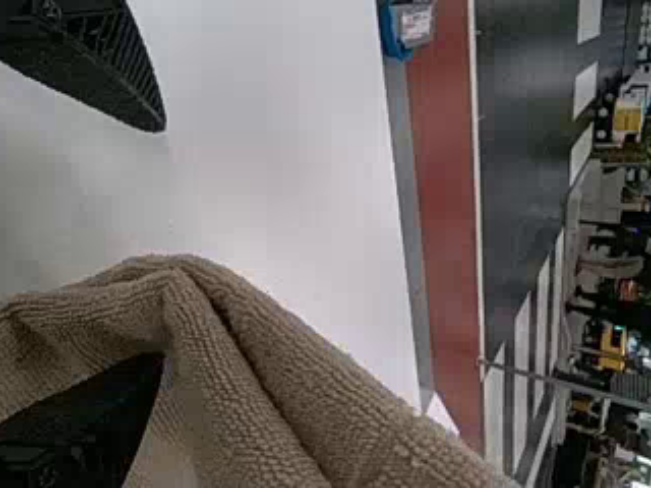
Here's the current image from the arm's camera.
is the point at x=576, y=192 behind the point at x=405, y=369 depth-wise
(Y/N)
Y
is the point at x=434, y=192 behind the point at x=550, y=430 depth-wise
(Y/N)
N
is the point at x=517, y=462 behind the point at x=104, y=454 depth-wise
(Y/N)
Y
